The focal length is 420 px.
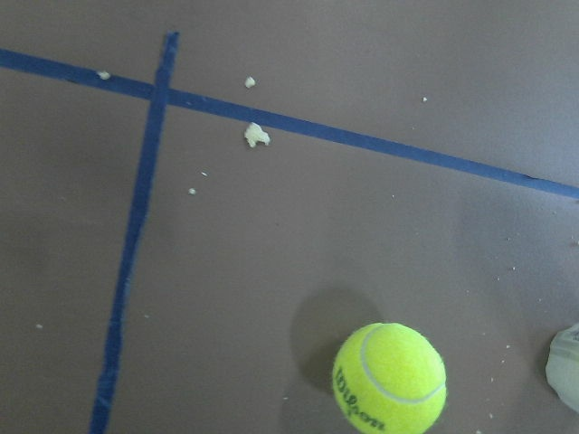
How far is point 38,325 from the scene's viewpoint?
0.744 ft

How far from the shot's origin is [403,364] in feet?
0.761

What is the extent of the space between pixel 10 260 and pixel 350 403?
0.201m

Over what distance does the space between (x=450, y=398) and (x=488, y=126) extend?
212 millimetres

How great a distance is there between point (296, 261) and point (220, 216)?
5.8 centimetres

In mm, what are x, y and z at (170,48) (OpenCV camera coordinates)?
(-71, -102, 250)

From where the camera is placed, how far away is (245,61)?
0.872 ft

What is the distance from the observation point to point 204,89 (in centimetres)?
25.7

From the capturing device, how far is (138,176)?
24.4 centimetres

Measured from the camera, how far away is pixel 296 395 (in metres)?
0.274

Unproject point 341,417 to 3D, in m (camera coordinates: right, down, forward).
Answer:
(0.035, 0.134, 0.284)

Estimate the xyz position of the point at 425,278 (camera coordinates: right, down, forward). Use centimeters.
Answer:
(10.0, 4.4, 31.0)

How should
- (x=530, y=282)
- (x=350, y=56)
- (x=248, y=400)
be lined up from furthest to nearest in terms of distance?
(x=530, y=282), (x=350, y=56), (x=248, y=400)

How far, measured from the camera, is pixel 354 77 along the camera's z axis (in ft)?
0.959

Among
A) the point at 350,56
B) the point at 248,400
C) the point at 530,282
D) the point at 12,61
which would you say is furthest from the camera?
the point at 530,282

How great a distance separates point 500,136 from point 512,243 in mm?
87

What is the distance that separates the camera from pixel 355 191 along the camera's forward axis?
0.958ft

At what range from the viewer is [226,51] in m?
0.262

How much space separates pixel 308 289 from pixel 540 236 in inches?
8.31

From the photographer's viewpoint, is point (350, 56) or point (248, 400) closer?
point (248, 400)

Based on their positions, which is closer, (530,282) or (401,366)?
(401,366)

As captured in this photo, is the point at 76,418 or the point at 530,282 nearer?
the point at 76,418

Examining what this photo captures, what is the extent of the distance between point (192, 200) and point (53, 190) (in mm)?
74
